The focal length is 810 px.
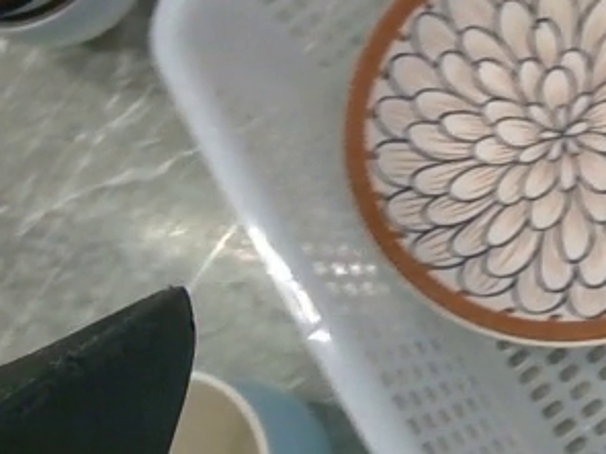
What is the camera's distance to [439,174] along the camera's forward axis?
40.0 centimetres

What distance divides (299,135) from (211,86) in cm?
5.6

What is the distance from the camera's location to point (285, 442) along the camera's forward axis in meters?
0.324

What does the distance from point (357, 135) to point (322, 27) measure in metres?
0.055

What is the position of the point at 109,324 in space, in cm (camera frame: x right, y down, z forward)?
(-2.9, 1.5, 12.9)

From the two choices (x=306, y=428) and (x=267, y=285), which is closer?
(x=306, y=428)

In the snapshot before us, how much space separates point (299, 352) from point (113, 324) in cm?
29.8

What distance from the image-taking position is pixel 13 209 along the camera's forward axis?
0.509 metres

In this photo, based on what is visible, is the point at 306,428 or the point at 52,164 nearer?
the point at 306,428

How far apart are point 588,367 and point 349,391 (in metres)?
0.130

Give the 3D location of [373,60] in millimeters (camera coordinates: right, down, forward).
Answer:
(36, -83, 401)

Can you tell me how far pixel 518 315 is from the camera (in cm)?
35.1

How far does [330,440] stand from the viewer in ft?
1.324

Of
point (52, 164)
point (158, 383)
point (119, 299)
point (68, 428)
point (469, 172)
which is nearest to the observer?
point (68, 428)

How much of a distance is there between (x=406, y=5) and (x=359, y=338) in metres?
0.181

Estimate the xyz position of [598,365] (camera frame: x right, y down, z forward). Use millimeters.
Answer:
(136, 64, 356)

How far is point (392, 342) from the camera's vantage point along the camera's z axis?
0.326 meters

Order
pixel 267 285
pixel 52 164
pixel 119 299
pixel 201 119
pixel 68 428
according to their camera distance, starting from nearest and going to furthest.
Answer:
pixel 68 428, pixel 201 119, pixel 267 285, pixel 119 299, pixel 52 164

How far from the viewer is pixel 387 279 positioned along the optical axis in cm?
36.2

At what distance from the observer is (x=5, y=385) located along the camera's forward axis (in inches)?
4.13

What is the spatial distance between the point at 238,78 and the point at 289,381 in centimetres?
15.5

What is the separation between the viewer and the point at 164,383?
14.2 cm

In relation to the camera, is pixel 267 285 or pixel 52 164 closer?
pixel 267 285
